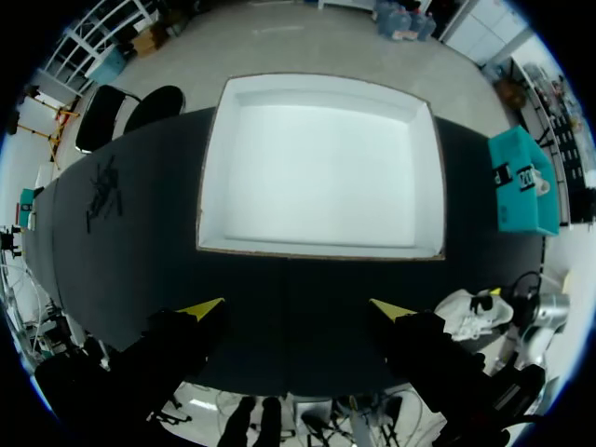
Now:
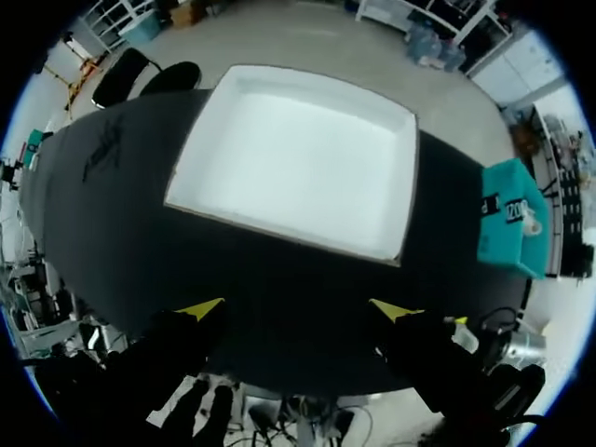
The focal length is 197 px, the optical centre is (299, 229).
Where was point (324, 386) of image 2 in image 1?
[384, 380]
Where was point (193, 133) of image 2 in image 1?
[209, 164]
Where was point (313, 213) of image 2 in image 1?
[351, 222]
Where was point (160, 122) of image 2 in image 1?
[159, 155]
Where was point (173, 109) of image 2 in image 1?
[170, 138]
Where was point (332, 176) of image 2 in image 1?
[362, 180]
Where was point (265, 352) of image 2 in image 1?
[327, 364]
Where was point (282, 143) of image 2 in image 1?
[303, 155]
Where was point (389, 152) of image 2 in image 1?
[407, 144]
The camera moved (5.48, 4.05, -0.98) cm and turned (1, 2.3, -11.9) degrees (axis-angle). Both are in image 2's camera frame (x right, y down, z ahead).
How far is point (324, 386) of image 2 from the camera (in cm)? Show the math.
Same point in image 1: (384, 380)
Lens distortion: too large to triangulate
Depth ≈ 35.6 cm
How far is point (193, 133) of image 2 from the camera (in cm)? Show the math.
Same point in image 1: (209, 164)
Lens distortion: too large to triangulate
Depth ≈ 25.8 cm
